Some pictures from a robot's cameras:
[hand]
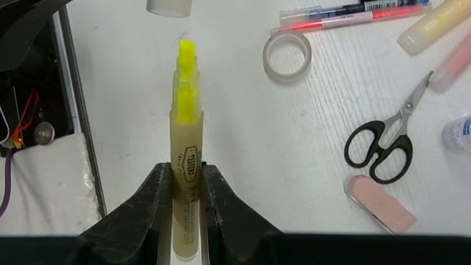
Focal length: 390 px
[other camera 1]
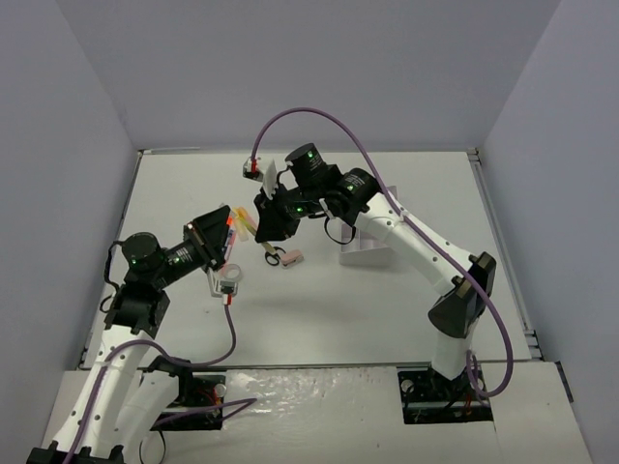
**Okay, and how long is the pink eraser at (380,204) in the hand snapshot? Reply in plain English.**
2.5 inches.

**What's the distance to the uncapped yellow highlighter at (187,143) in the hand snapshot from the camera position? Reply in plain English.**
The camera is 4.9 inches from the uncapped yellow highlighter at (187,143) in the hand snapshot.

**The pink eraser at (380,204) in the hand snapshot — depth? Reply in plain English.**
Around 13.4 inches.

